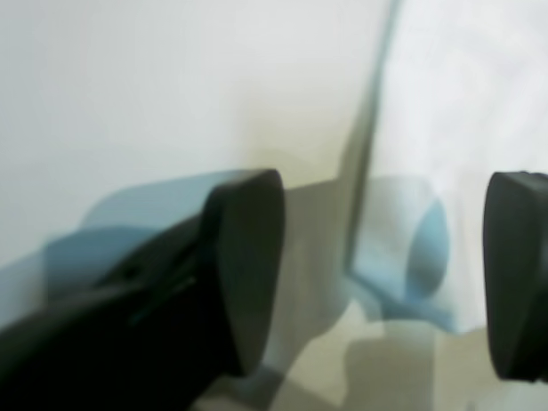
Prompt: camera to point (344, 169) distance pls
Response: 14 cm.

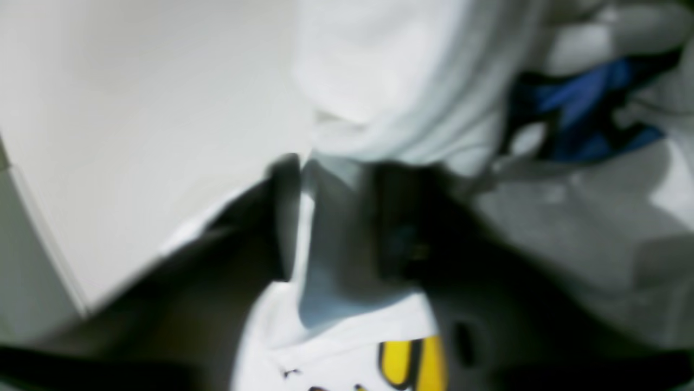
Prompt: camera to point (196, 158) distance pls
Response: 17 cm.

